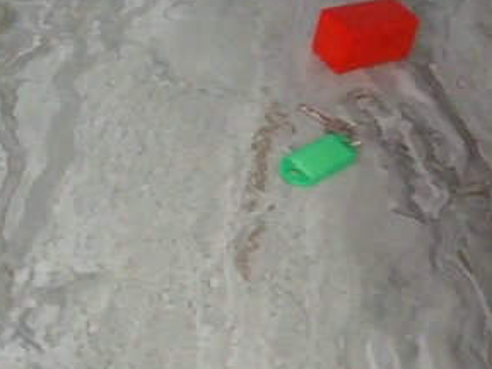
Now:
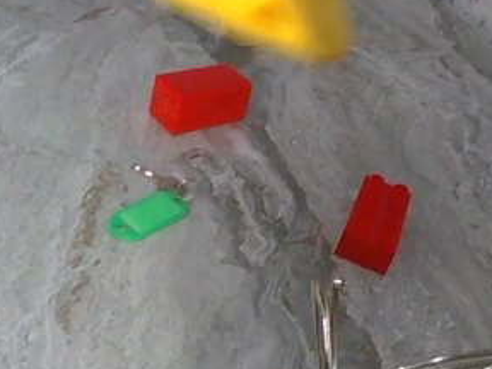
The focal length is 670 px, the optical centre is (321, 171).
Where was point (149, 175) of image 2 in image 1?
[316, 116]
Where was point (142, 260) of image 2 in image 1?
[315, 207]
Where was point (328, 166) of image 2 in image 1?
out of view
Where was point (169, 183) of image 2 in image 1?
[337, 126]
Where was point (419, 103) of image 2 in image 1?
out of view
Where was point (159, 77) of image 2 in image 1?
[325, 11]
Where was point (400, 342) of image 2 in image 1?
out of view
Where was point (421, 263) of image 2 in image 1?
out of view
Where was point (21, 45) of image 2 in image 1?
out of view
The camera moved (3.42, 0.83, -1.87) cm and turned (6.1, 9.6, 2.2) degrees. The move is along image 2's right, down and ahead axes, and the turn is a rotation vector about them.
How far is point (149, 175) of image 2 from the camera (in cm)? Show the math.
In image 1: (316, 116)
Lens distortion: small
Corrected for the turn = (316, 116) rotated by (-6.1, -9.6, -2.2) degrees = (202, 190)
Disparity in x = 202 − 149 = 53 px
Pixels from centre = 202 − 321 = -119 px
Depth = (focal length × move right − pixels from centre × move ahead) ÷ disparity = (670 × 3.42 − (-119) × (-1.87)) ÷ 53 = (2291.4 − 222.53) ÷ 53 = 2068.87 ÷ 53 = 39.0 cm
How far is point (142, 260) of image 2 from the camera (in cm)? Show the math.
In image 1: (315, 207)
Lens distortion: small
Corrected for the turn = (315, 207) rotated by (-6.1, -9.6, -2.2) degrees = (204, 283)
Disparity in x = 204 − 142 = 62 px
Pixels from centre = 204 − 321 = -117 px
Depth = (focal length × move right − pixels from centre × move ahead) ÷ disparity = (670 × 3.42 − (-117) × (-1.87)) ÷ 62 = (2291.4 − 218.79) ÷ 62 = 2072.61 ÷ 62 = 33.4 cm
